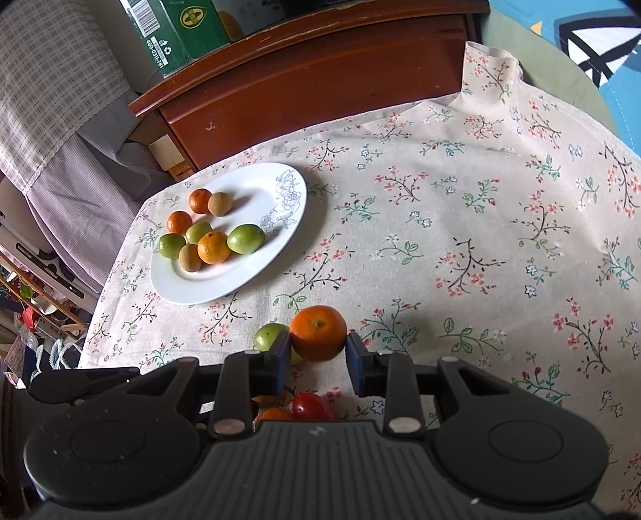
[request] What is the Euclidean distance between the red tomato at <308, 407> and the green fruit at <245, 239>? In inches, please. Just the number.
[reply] 6.3
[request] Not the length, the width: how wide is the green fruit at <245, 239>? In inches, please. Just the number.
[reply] 1.3
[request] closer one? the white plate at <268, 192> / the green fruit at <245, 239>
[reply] green fruit
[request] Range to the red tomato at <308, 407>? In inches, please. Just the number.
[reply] 6.6
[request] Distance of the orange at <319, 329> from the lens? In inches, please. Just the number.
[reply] 5.5
